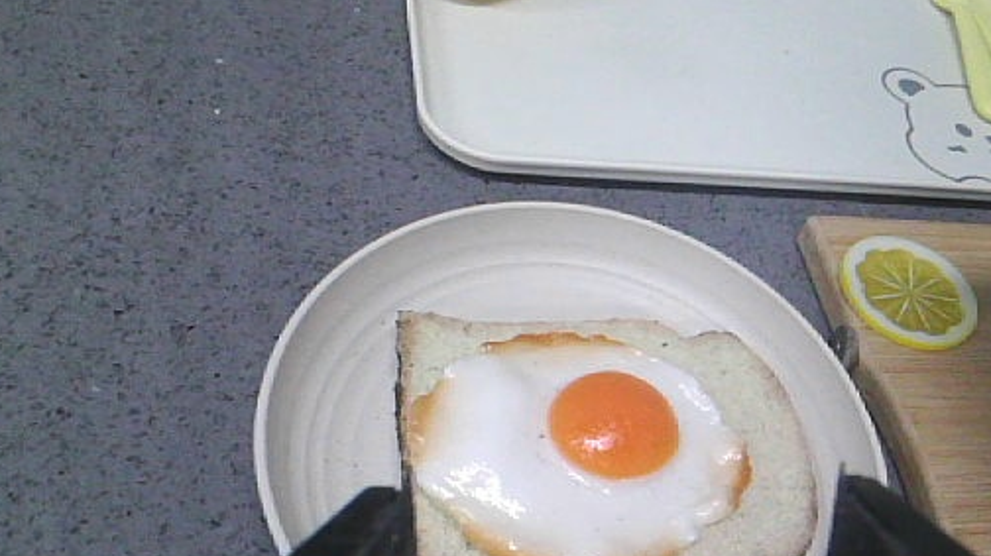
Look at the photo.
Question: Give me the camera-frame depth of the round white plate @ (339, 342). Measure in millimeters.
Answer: roughly 318 mm

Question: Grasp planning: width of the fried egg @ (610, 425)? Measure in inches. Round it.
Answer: roughly 3 in

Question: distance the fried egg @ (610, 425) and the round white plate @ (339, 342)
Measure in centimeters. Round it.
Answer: roughly 9 cm

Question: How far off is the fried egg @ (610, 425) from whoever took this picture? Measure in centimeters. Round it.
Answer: roughly 30 cm

